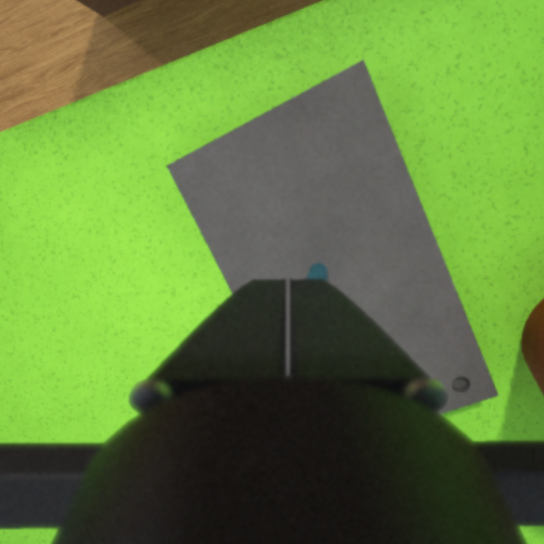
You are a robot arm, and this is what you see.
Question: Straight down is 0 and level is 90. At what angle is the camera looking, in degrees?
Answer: 17

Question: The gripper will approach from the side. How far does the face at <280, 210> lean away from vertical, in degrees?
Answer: 90

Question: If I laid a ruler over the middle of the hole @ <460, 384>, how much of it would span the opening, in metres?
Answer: 0.007

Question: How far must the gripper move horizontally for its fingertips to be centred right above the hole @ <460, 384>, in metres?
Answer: 0.081

